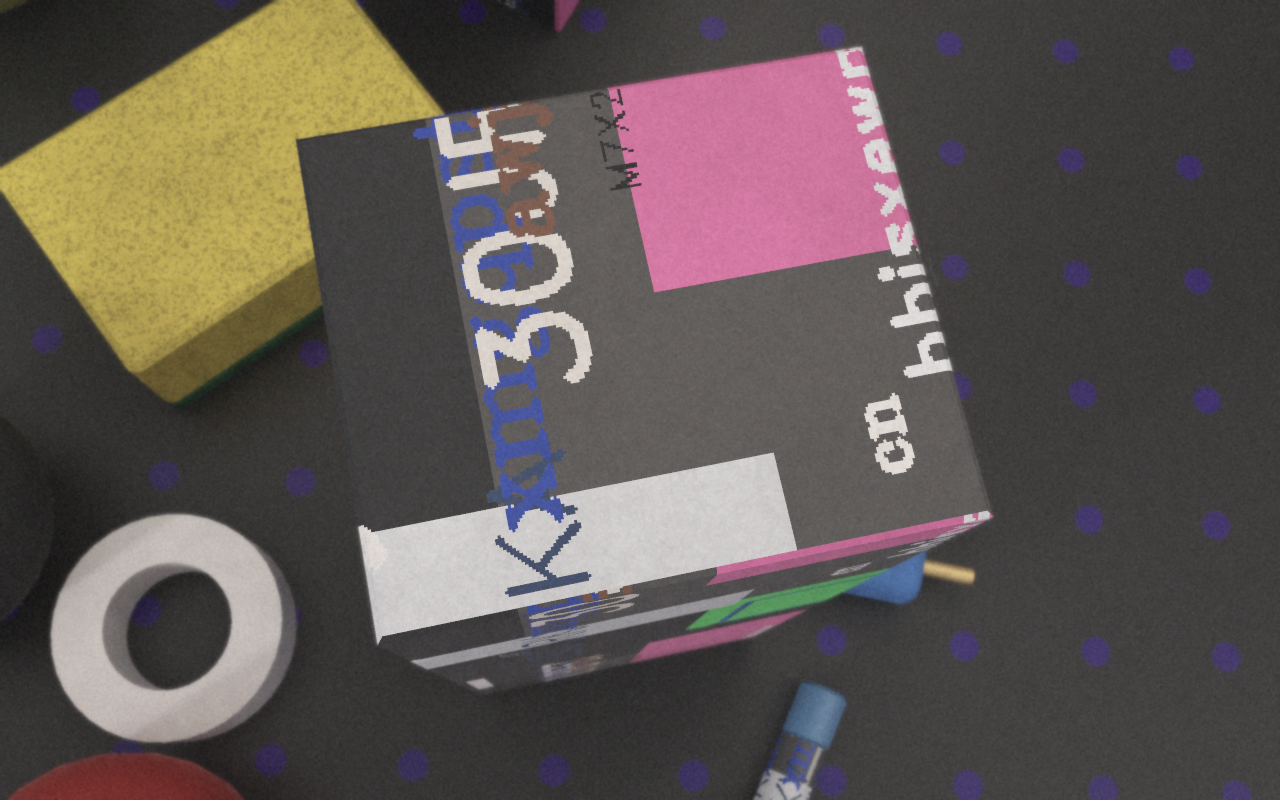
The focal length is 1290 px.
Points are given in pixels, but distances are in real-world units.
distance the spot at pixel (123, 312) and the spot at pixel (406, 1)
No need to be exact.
roughly 14 centimeters
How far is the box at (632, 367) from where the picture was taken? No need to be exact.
roughly 16 centimeters
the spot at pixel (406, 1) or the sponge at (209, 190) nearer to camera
the sponge at (209, 190)
